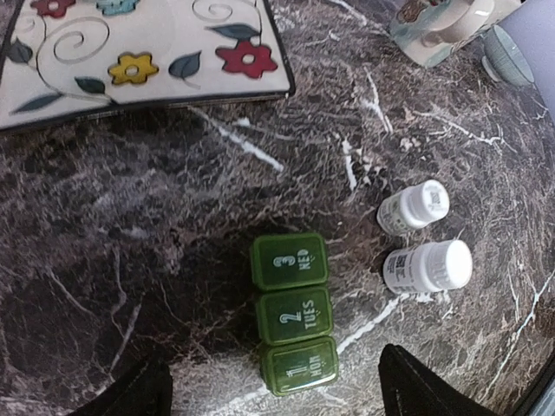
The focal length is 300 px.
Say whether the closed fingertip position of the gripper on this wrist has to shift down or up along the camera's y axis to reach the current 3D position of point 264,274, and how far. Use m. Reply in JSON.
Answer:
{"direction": "up", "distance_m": 0.021}

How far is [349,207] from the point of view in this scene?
0.669ft

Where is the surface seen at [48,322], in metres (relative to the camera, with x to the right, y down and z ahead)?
(-0.125, 0.064, 0.127)

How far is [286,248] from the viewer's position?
0.154m

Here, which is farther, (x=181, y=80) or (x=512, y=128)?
(x=512, y=128)

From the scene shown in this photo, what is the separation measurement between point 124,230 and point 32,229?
0.060 m

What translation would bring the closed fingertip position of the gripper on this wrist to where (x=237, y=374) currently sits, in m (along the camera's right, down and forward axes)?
(-0.022, 0.042, 0.061)

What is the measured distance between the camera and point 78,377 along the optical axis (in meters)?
0.125

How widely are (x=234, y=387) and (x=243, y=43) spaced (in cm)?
23.0

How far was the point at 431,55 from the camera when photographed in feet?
0.860

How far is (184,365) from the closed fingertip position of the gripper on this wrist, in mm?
81

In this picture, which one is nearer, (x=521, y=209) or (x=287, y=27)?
(x=287, y=27)

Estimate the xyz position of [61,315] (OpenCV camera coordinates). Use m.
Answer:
(-0.117, 0.059, 0.131)

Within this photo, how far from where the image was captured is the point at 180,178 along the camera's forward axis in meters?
0.172

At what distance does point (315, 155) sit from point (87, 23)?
0.663ft

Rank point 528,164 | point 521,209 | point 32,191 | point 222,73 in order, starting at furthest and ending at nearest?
point 528,164
point 521,209
point 222,73
point 32,191

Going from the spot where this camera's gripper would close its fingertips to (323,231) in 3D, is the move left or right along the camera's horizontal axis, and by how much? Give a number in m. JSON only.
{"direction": "right", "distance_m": 0.032}

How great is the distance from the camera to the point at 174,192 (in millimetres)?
169

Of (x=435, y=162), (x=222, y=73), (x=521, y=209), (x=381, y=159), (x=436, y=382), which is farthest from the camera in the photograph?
(x=521, y=209)

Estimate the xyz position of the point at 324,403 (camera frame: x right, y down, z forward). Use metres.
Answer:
(0.035, 0.127, 0.164)

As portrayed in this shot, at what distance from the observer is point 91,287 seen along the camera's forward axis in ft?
0.462

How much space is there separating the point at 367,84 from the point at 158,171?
19.3 cm

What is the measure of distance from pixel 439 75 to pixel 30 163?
40.5cm

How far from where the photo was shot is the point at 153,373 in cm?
7.6

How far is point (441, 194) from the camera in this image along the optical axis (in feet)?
0.554

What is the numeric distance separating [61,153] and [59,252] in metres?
0.061
